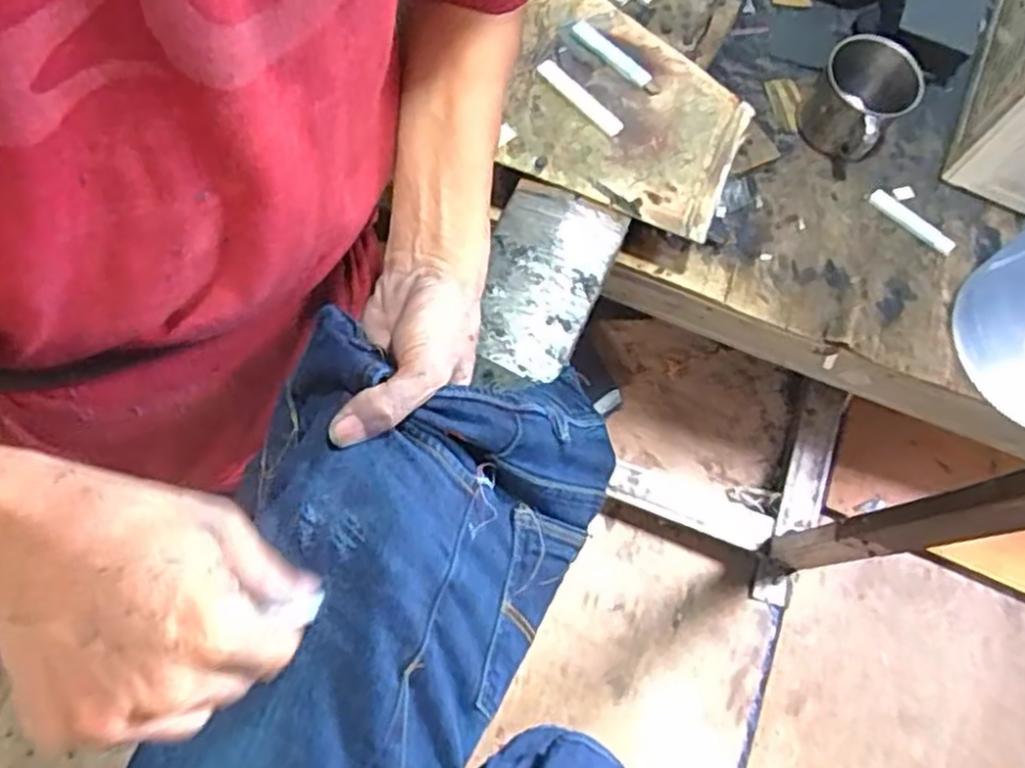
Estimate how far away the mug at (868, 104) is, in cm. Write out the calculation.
Edge pixels: (905, 47), (808, 146)
True size ≈ 12.4 cm
Size in pixels = √((905 - 808)² + (146 - 47)²) = 139 px
Focal length ≈ 740 px
Depth = focal length × true size / size in pixels = 740 × 12.4 / 139 = 66.0 cm
